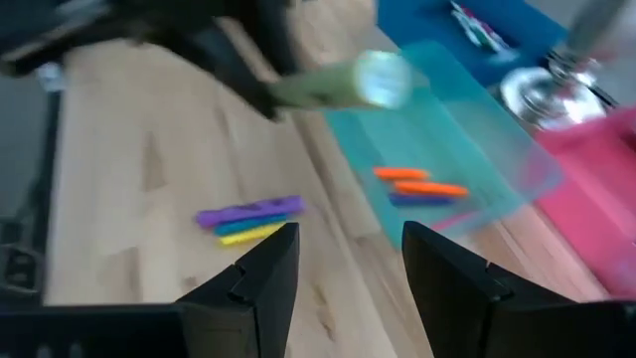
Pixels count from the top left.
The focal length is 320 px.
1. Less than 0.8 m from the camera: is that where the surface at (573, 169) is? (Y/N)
Y
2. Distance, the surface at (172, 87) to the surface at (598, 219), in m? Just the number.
0.567
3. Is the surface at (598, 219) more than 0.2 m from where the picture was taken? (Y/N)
Y
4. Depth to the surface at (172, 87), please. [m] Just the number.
0.498
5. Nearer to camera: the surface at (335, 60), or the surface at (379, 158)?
surface at (379, 158)
